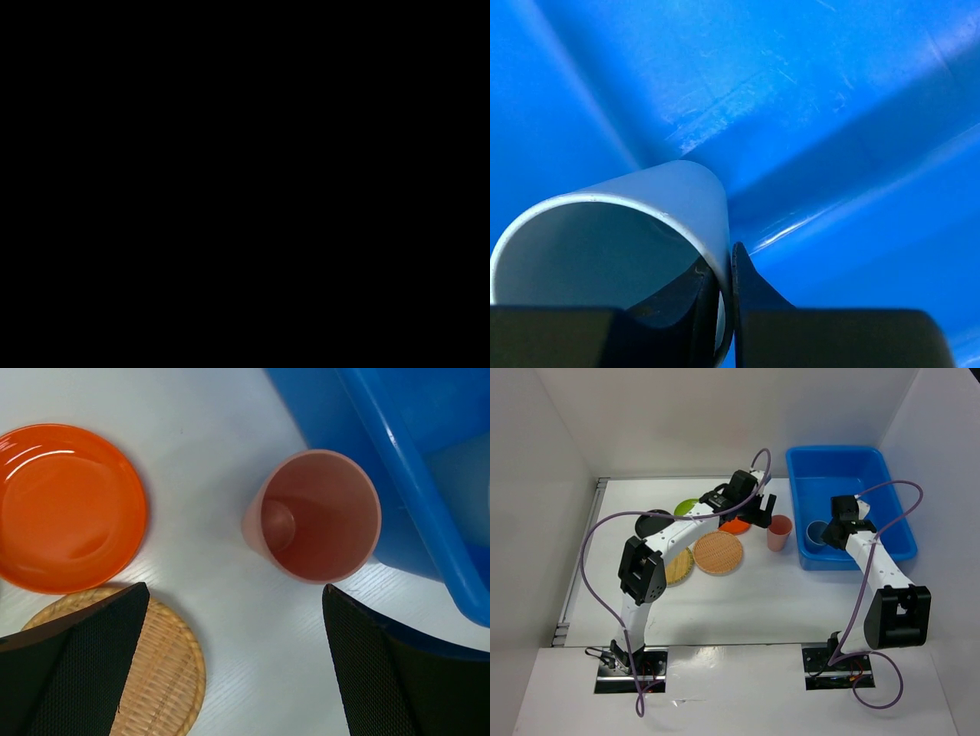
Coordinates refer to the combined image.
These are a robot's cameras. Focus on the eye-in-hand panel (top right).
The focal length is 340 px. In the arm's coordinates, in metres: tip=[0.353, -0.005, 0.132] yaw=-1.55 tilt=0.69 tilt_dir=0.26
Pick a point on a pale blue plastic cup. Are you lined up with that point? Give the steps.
Pale blue plastic cup: pixel (629, 224)
Going straight down, the gripper lands at: (761, 200)
Offset right in the image ≈ -0.067 m
Offset up in the image ≈ -0.003 m
Image right, in the arm's axes = (cos(yaw), sin(yaw)) = (cos(-1.55), sin(-1.55)) = (0.021, -1.000)
Image up, in the arm's axes = (-sin(yaw), cos(yaw)) = (1.000, 0.021)
Move = offset right × image right + offset up × image up = -0.067 × (0.021, -1.000) + (-0.003) × (1.000, 0.021) = (-0.004, 0.067) m
Target = tip + move = (0.353, -0.005) + (-0.004, 0.067) = (0.349, 0.062) m
Length of the move = √((-0.004)² + 0.067²) = 0.067 m
Lined up (within 0.02 m)? 0.067 ≥ 0.02, so no
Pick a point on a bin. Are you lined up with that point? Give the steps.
Bin: pixel (802, 104)
Going straight down, the gripper lands at: (761, 200)
Offset right in the image ≈ 0.026 m
Offset up in the image ≈ 0.069 m
Image right, in the arm's axes = (cos(yaw), sin(yaw)) = (cos(-1.55), sin(-1.55)) = (0.021, -1.000)
Image up, in the arm's axes = (-sin(yaw), cos(yaw)) = (1.000, 0.021)
Move = offset right × image right + offset up × image up = 0.026 × (0.021, -1.000) + 0.069 × (1.000, 0.021) = (0.070, -0.025) m
Target = tip + move = (0.353, -0.005) + (0.070, -0.025) = (0.423, -0.030) m
Length of the move = √(0.070² + (-0.025)²) = 0.074 m
Lined up (within 0.02 m)? 0.074 ≥ 0.02, so no
